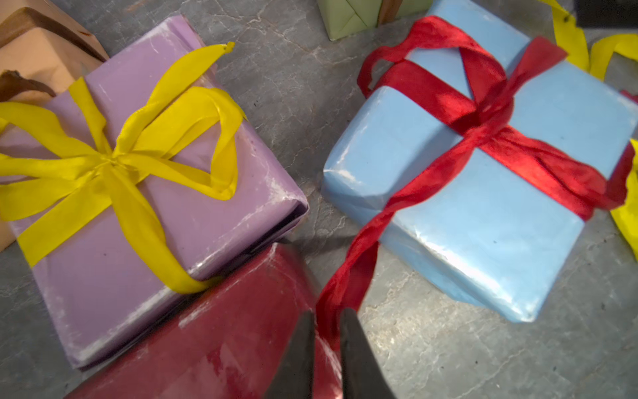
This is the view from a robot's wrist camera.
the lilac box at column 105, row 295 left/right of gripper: Left
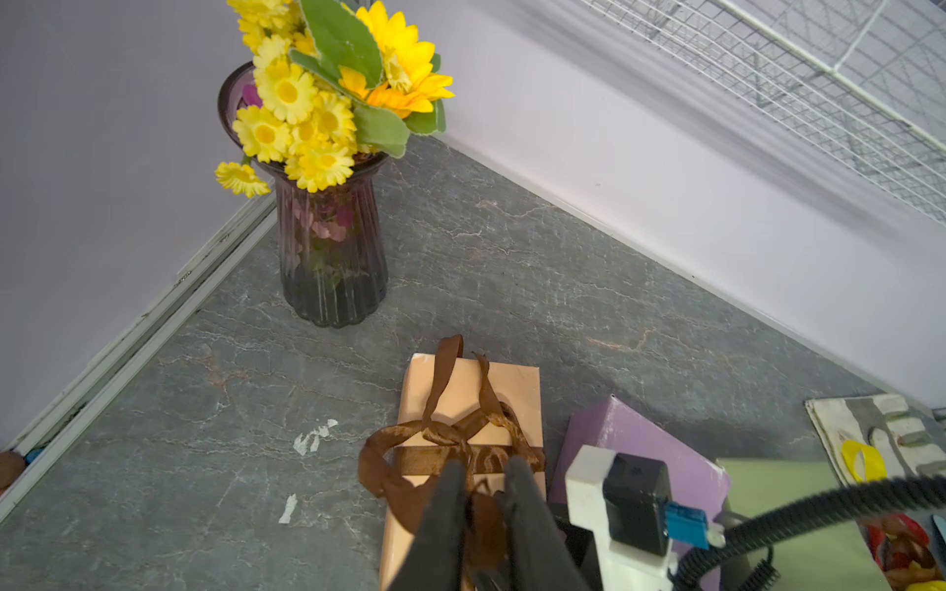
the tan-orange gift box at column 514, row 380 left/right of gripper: Right
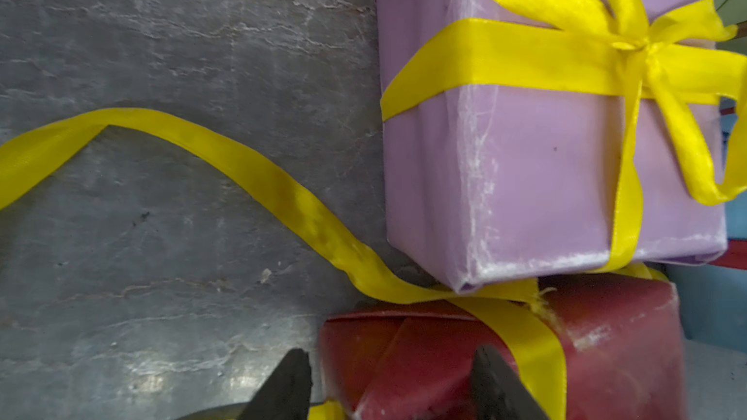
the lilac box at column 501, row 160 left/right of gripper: Right
